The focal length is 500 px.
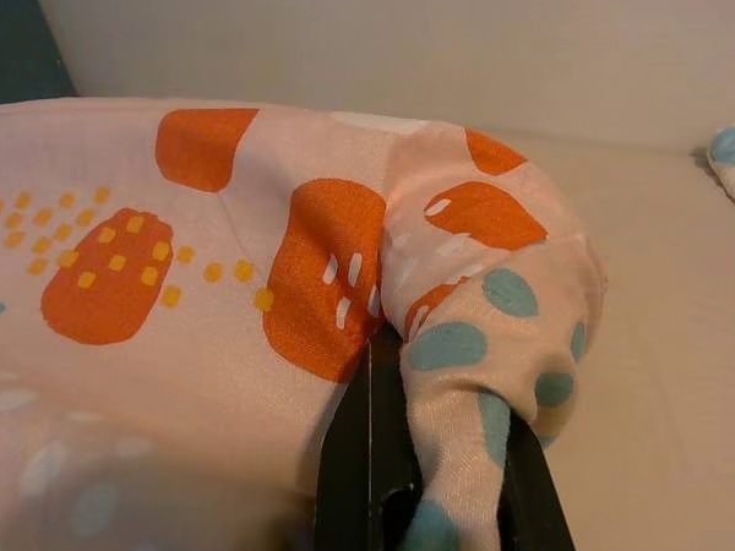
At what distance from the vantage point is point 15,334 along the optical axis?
11.6 centimetres

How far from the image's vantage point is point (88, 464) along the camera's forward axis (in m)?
0.081

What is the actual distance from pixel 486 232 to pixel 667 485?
0.450 meters

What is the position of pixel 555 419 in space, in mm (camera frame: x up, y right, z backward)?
(-23, 30, -79)

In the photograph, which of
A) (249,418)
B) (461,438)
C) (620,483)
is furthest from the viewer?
(620,483)

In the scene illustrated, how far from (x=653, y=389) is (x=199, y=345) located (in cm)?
51.9

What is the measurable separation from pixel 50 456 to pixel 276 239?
0.061 metres

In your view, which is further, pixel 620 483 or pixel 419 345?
pixel 620 483

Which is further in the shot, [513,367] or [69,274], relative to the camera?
[69,274]

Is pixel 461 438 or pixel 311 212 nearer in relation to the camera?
pixel 461 438

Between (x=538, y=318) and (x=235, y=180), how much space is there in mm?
83

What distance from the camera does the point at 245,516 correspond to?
77 millimetres

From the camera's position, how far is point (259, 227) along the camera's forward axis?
0.395ft

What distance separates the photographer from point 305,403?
0.098m

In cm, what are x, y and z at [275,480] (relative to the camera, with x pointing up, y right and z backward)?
(-3.4, -1.5, -8.3)

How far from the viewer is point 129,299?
11.9cm

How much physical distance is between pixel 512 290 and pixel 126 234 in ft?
0.332

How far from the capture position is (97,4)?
32.67 inches

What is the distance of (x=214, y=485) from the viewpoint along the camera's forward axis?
8.1 centimetres

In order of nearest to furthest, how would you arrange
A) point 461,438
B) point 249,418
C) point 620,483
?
1. point 461,438
2. point 249,418
3. point 620,483

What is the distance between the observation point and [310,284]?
0.111m

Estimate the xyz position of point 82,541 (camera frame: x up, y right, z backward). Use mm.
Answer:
(-39, -42, -73)

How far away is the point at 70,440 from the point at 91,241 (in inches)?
2.57
